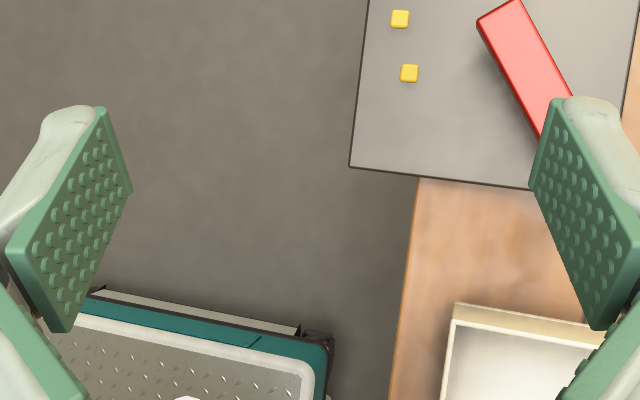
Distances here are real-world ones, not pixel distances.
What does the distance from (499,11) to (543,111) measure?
5.1cm

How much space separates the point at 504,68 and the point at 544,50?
0.062 feet

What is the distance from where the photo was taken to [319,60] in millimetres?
1108

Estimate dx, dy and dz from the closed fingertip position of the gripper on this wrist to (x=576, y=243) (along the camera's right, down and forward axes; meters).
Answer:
(0.048, 0.022, -0.022)

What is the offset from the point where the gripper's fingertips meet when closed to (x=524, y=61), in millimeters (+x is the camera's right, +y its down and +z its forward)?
(93, -51, 133)

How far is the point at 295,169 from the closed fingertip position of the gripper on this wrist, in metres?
1.00

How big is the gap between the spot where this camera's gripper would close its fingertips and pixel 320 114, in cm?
99.1

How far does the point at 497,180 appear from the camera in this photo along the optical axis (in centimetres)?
31.6

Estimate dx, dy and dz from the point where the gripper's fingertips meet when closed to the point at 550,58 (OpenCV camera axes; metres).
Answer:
(0.104, -0.052, 0.130)

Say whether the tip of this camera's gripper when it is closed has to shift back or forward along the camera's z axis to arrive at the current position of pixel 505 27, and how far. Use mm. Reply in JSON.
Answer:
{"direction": "forward", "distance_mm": 134}

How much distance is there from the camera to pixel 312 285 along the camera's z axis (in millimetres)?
1145

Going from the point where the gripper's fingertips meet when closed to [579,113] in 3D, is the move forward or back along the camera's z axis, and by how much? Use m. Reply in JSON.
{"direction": "back", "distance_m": 0.017}

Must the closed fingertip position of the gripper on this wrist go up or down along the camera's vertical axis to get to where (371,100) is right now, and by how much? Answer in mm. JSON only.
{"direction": "up", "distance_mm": 43}

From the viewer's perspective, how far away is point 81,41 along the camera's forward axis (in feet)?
4.05

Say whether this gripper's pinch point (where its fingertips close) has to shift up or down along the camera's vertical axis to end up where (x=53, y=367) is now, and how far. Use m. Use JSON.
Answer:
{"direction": "down", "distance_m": 0.036}

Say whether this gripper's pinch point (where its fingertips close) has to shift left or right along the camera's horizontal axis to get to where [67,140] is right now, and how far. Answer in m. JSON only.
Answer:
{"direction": "left", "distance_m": 0.053}

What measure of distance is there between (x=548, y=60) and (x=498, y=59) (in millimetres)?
22

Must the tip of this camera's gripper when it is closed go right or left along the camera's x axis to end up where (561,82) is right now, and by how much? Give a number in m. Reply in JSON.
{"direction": "right", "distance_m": 0.108}

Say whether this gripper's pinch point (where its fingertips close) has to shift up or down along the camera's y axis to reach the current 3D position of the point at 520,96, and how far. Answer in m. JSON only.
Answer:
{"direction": "up", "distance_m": 0.035}

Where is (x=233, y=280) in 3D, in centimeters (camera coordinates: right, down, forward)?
(-17.6, 16.4, 118.7)
